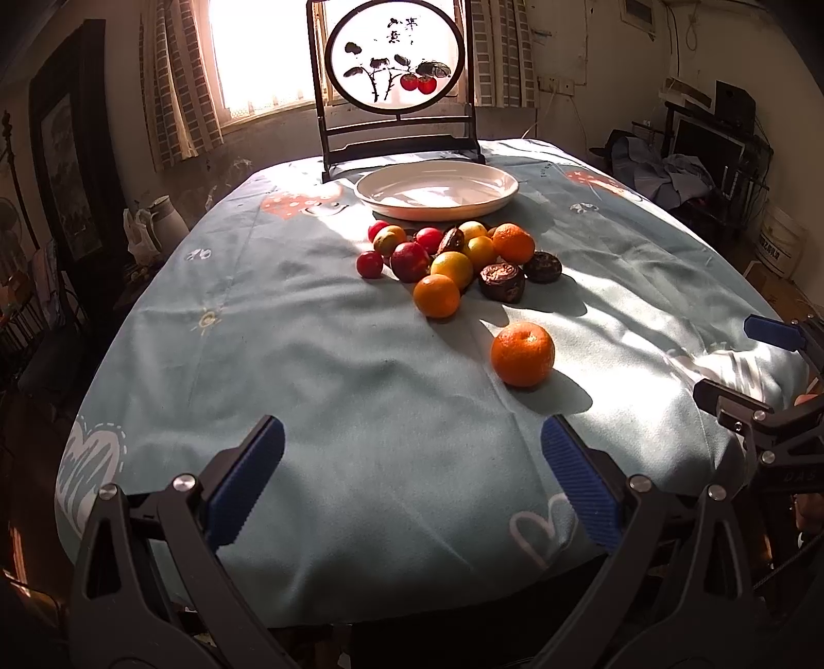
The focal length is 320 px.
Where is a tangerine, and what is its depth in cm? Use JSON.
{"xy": [436, 296], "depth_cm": 26.0}
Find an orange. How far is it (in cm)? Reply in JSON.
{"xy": [521, 356], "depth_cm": 19.6}
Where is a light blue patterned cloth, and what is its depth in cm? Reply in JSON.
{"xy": [413, 491], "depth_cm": 15.5}
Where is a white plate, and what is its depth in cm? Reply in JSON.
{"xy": [430, 189], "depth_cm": 50.3}
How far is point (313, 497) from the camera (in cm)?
15.5
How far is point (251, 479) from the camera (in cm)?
8.1
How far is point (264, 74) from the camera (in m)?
0.885
